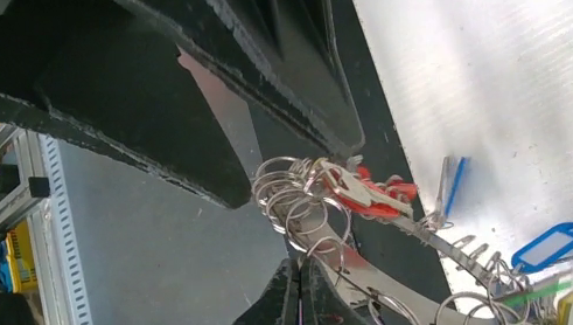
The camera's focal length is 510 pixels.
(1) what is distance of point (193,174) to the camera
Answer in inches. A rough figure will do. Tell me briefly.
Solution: From the lens, point (193,174) is about 7 inches away.
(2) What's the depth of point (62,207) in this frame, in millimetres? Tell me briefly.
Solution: Relative to the camera, point (62,207) sits at a depth of 666 millimetres.
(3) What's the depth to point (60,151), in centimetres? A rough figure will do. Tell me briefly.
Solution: The camera is separated from point (60,151) by 67 centimetres.
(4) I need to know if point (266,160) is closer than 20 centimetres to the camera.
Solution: no
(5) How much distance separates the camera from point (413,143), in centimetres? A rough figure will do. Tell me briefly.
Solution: The distance between the lens and point (413,143) is 36 centimetres.
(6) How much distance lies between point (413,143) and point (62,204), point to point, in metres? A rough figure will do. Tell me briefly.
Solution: The straight-line distance between point (413,143) and point (62,204) is 0.50 metres.
